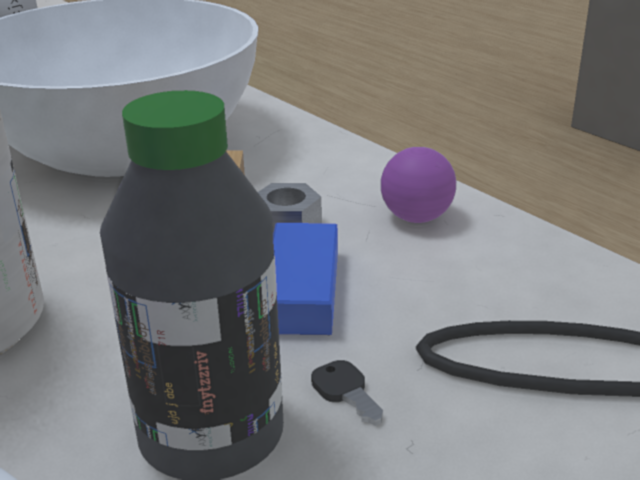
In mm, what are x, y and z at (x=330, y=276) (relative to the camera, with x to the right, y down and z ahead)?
(5, 16, 358)

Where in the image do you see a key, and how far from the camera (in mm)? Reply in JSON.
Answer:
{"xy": [346, 389], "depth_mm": 315}

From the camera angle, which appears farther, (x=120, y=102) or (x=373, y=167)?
(x=373, y=167)

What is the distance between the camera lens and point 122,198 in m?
0.245

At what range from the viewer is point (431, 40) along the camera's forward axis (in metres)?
2.815

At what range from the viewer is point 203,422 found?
0.877 feet

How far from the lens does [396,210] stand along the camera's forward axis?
421 millimetres

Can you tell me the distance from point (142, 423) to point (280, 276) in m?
0.103

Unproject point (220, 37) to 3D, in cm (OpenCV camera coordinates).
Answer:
(-6.6, -13.5, 54.5)

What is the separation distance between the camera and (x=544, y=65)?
8.418ft

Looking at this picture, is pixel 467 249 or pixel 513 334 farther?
pixel 467 249

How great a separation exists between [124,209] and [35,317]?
13.4 centimetres

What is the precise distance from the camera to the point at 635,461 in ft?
0.935

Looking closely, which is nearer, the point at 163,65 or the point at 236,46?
the point at 236,46

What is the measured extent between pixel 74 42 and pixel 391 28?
2507mm

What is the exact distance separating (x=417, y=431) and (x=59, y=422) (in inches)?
5.29

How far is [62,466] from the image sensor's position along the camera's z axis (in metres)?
0.288

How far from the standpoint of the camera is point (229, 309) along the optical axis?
0.249m

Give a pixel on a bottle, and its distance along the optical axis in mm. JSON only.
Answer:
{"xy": [193, 292], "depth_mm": 242}
